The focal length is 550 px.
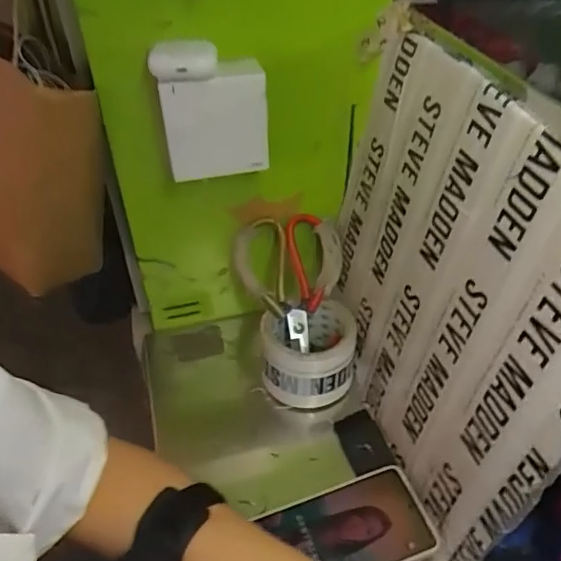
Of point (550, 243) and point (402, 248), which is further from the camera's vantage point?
point (402, 248)

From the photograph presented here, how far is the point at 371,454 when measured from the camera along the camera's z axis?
52.5 cm

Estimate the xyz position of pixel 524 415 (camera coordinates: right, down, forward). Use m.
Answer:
(0.157, 0.087, 0.351)

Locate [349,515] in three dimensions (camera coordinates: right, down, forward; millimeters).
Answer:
(59, 202, 471)

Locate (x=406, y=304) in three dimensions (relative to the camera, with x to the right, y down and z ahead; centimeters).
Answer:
(11.1, 2.1, 48.2)

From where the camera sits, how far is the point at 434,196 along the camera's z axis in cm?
43.1

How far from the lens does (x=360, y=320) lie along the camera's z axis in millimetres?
564

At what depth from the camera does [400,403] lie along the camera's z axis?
0.532 m

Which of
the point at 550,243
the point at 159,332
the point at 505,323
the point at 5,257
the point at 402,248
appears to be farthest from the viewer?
the point at 159,332

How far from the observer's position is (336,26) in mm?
472

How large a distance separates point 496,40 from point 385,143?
17.3 cm

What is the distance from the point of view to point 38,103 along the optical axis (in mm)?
433

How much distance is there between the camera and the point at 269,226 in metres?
0.588

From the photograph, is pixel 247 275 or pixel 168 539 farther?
pixel 247 275

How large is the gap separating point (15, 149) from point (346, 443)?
404 millimetres

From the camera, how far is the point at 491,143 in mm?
365

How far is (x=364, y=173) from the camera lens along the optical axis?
54.5 cm

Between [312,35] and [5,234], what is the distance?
1.128ft

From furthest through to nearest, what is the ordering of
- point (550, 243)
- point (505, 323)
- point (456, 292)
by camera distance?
point (456, 292)
point (505, 323)
point (550, 243)

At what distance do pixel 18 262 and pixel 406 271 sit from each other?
0.370 m

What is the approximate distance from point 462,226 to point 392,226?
0.334ft

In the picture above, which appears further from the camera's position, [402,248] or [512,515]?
[402,248]

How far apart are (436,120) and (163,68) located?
0.213 m
